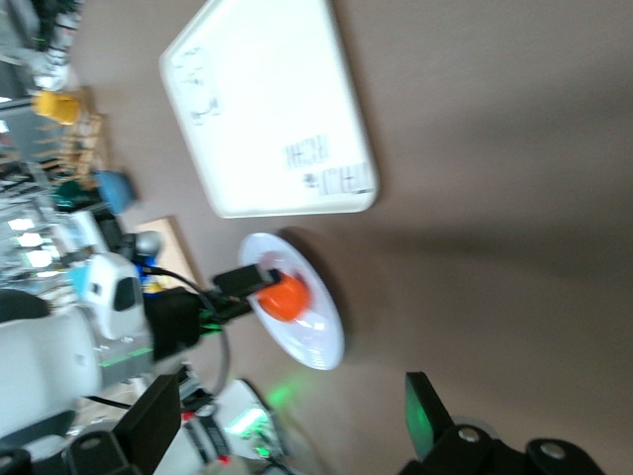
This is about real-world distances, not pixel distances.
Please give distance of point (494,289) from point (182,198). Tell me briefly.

Close to 669 millimeters.

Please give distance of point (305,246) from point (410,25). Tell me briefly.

Close to 302 millimeters.

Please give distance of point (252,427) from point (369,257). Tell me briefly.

Close to 703 millimeters.

